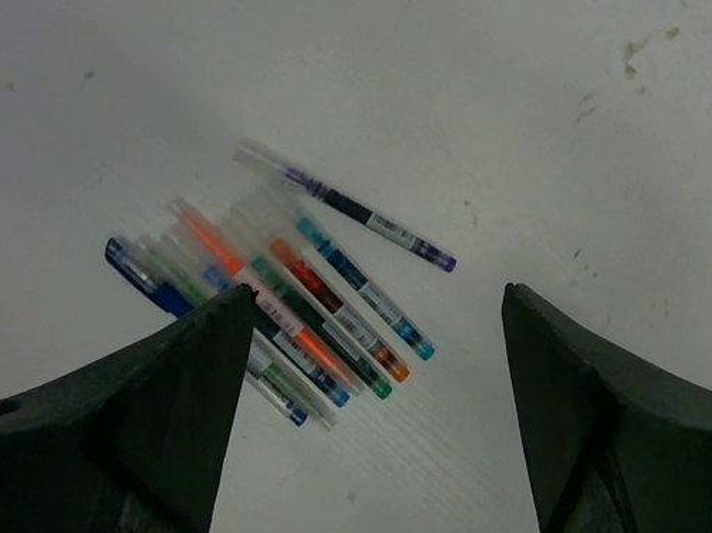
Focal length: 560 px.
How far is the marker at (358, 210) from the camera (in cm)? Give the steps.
Actual span ≈ 14.2 cm
Endpoints: (239, 147), (455, 261)
Span in the image = sqrt((455 - 239)^2 + (261 - 147)^2) = 244 px
Depth = focal length * actual span / span in the image = 560 * 14.2 / 244 = 32.6 cm
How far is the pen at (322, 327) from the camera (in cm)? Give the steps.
Actual span ≈ 14.2 cm
Endpoints: (224, 217), (385, 397)
Span in the image = sqrt((385 - 224)^2 + (397 - 217)^2) = 241 px
Depth = focal length * actual span / span in the image = 560 * 14.2 / 241 = 33.0 cm
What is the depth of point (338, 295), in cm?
32.8
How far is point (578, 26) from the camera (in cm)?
34.3
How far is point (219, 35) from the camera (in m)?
0.31
